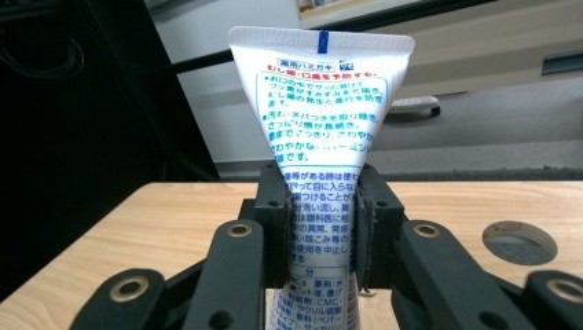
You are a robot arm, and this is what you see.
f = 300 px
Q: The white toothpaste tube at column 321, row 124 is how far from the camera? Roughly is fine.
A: 9 cm
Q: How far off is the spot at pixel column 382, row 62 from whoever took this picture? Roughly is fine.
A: 9 cm
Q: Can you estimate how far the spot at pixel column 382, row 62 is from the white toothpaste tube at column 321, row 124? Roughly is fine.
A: 3 cm
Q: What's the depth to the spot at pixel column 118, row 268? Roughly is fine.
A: 36 cm
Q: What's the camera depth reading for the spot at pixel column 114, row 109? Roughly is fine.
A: 122 cm
